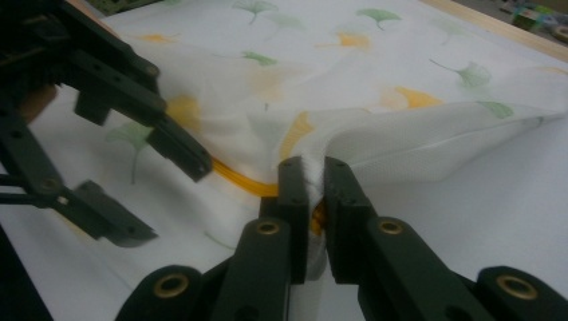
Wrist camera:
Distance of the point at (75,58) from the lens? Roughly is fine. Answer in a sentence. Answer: The camera's distance to the point at (75,58) comes out to 6 in.
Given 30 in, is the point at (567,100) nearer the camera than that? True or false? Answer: true
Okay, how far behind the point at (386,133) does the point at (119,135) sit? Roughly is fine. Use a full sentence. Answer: Along the optical axis, the point at (119,135) lies beyond the point at (386,133) by 3 in.
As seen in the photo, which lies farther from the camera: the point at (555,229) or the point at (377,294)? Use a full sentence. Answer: Looking at the point at (555,229) and the point at (377,294), the one further back is the point at (555,229).
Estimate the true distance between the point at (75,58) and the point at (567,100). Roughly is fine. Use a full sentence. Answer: distance from the point at (75,58) to the point at (567,100) is roughly 16 in
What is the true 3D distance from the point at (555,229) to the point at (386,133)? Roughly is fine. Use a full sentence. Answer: The segment joining the point at (555,229) and the point at (386,133) has a length of 6 in.
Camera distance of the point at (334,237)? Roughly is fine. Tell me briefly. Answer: The point at (334,237) is at a depth of 3 in.
